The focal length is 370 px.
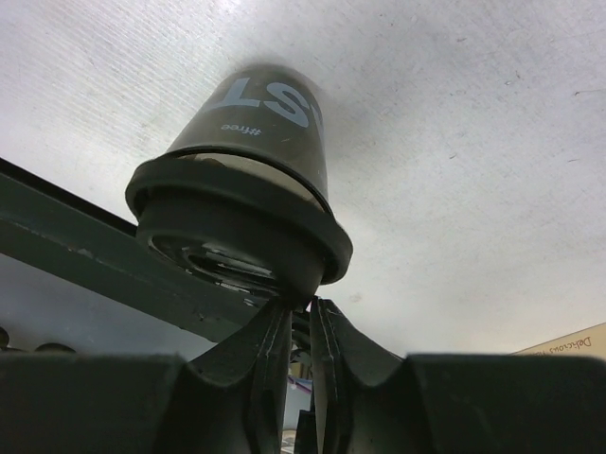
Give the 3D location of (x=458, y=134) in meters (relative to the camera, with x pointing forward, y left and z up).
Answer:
(0.223, -0.095, 0.055)

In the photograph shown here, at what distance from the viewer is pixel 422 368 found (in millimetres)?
35

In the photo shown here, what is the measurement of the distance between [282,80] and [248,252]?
0.375ft

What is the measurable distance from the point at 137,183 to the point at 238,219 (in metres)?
0.040

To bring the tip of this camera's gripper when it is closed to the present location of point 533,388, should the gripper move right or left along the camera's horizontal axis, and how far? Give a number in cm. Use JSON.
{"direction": "right", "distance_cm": 2.2}

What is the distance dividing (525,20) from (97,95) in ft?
0.788

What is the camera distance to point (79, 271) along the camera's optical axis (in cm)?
39.9

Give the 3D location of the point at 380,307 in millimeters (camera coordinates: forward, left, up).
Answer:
(395, -84, -87)

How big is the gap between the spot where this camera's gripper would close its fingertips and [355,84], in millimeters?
118

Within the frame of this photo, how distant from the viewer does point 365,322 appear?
0.424 meters

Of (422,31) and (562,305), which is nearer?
(422,31)

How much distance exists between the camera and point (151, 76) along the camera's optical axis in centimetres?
21.6

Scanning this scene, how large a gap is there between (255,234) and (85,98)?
0.189 meters

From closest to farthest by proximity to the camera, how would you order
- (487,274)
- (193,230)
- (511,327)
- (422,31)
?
1. (193,230)
2. (422,31)
3. (487,274)
4. (511,327)

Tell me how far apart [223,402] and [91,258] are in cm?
38.6

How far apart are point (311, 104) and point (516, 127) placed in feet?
0.397

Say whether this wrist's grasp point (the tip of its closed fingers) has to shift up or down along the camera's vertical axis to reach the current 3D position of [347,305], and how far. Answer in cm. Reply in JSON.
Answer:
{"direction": "down", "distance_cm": 6.6}

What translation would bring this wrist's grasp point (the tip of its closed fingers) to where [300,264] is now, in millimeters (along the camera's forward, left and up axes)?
(-25, -3, 6)

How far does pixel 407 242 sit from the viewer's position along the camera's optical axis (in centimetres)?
30.7

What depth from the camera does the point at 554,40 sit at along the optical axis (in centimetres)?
17.7

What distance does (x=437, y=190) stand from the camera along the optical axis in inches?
10.21

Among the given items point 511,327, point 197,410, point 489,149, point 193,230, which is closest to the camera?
point 197,410

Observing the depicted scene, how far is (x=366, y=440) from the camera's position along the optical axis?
0.056 metres

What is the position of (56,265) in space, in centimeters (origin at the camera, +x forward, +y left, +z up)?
(39.3, 26.1, -4.2)

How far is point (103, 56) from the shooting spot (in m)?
0.210

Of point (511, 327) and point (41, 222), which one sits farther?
point (511, 327)

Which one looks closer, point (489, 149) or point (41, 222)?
point (489, 149)
